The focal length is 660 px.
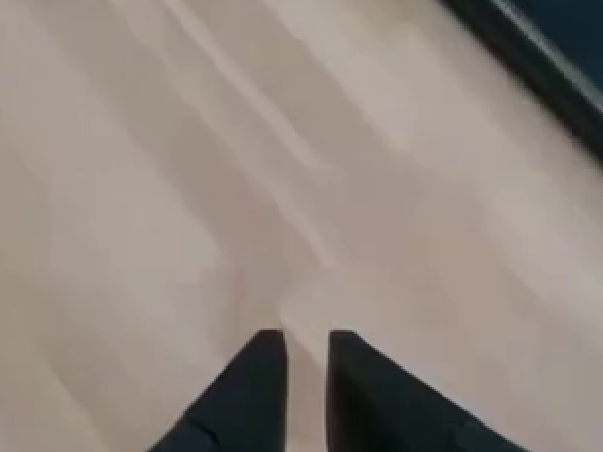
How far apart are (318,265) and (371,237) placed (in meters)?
0.042

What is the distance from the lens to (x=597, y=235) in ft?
1.548

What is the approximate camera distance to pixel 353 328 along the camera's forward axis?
452mm

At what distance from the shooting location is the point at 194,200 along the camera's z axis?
466 millimetres

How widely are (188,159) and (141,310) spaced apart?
0.369 feet

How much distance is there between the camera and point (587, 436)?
0.444 metres

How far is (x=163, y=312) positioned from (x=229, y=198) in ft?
0.303

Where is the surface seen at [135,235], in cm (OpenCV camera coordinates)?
(-11.8, 0.6, 45.9)

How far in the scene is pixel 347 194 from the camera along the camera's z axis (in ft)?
1.545

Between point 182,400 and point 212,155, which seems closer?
point 182,400

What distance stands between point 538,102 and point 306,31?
0.577 feet

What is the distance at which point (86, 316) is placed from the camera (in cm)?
44.6

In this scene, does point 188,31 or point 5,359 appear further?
point 188,31

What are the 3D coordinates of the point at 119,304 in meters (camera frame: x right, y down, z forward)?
(-0.127, 0.055, 0.448)

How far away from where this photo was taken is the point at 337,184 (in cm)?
47.2

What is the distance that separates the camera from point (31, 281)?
0.449 metres

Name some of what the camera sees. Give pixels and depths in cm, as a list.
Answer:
- board (304, 365): 44.5 cm
